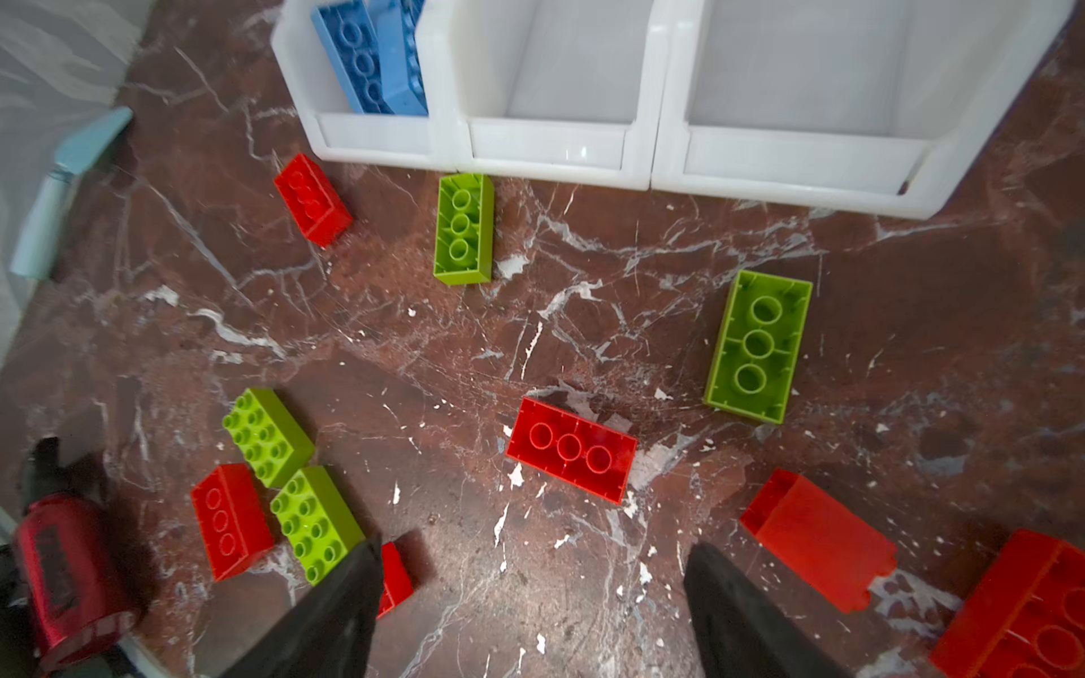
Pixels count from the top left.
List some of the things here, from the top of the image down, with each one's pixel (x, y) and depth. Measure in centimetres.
- blue toy brick: [347, 33]; 25.3 cm
- blue toy brick: [402, 88]; 24.1 cm
- white plastic bin: [564, 90]; 25.7 cm
- white plastic bin: [884, 107]; 19.9 cm
- white plastic bin: [334, 131]; 26.6 cm
- red toy brick: [320, 214]; 28.3 cm
- green toy brick: [463, 251]; 24.9 cm
- green toy brick: [760, 333]; 18.2 cm
- green toy brick: [270, 439]; 26.1 cm
- red toy brick: [597, 459]; 19.6 cm
- green toy brick: [321, 529]; 23.5 cm
- red toy brick: [235, 531]; 25.9 cm
- red toy brick: [834, 551]; 15.2 cm

